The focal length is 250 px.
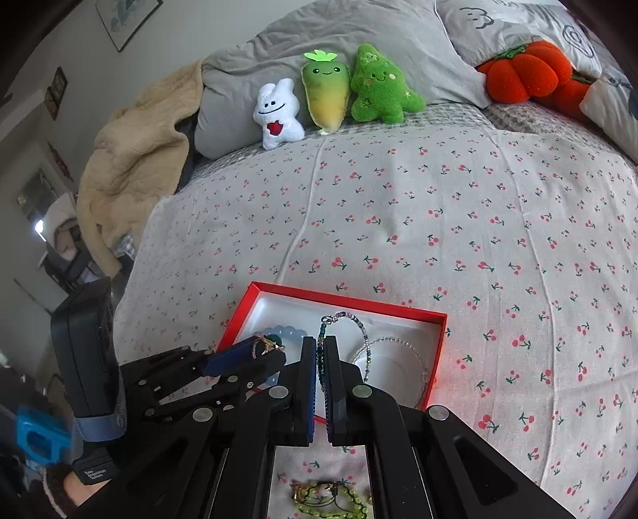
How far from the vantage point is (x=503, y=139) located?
26.0 centimetres

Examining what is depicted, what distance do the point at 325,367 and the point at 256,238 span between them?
0.29 meters

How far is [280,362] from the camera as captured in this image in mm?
179

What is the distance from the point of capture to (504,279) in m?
0.19

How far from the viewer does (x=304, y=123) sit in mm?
510

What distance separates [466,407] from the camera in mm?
148

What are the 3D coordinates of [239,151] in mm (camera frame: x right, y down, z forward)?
(-257, -412, 674)

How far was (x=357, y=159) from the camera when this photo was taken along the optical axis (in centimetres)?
33.4

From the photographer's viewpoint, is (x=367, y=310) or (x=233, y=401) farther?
(x=367, y=310)

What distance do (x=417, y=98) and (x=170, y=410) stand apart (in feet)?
2.04

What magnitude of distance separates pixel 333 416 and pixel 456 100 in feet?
2.36

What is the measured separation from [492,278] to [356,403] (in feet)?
0.66

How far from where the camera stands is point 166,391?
0.480ft

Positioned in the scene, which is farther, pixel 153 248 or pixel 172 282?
pixel 153 248

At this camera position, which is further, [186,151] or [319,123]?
[186,151]

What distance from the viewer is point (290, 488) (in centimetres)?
15.3

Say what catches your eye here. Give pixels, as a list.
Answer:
- thin beaded chain (365, 329)

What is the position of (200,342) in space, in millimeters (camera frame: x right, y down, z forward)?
(-151, 77, 276)
